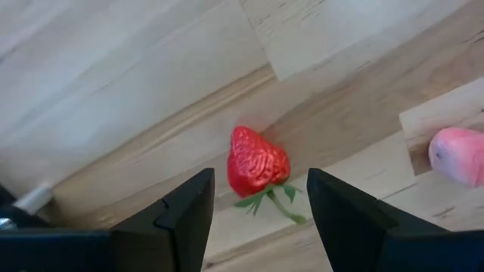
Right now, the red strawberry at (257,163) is 0.4 in from the gripper tips.
